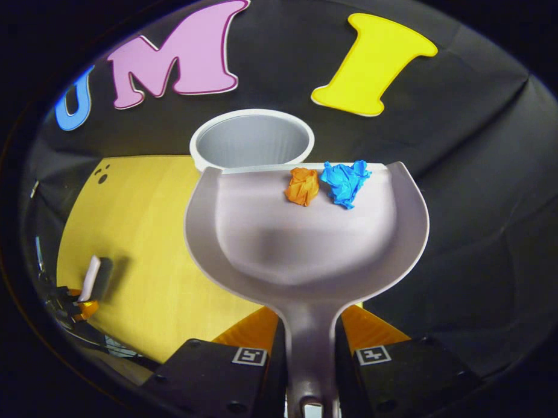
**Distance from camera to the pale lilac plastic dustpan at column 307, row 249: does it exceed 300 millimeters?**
no

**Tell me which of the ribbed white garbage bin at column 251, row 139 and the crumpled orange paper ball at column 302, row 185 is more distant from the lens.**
the ribbed white garbage bin

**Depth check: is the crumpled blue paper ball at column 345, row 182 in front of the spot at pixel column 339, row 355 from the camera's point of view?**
no

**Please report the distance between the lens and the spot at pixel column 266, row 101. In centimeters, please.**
33.1 centimeters from the camera.

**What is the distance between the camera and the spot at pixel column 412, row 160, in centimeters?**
It's about 40.9 centimeters away.

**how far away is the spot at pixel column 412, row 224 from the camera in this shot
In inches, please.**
Its depth is about 5.3 inches.

